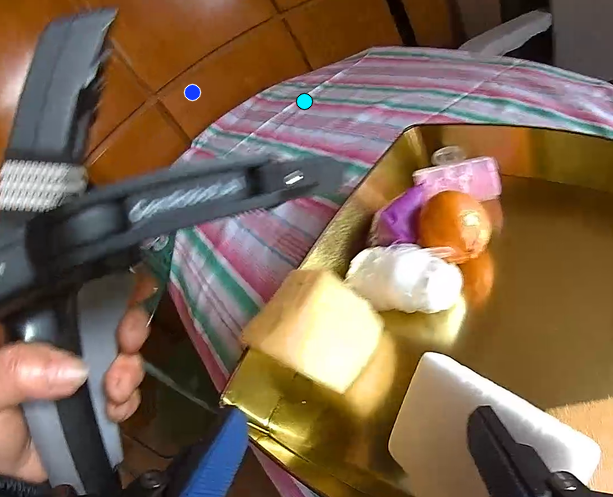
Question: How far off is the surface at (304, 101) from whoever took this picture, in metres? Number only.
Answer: 0.614

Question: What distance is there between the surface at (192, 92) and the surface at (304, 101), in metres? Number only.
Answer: 0.318

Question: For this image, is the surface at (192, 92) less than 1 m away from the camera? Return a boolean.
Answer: True

